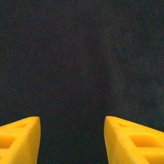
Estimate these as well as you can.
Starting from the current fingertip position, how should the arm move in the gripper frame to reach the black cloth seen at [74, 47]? 0.2 cm to the right, 1.9 cm up and 7.4 cm forward from the fingertips.
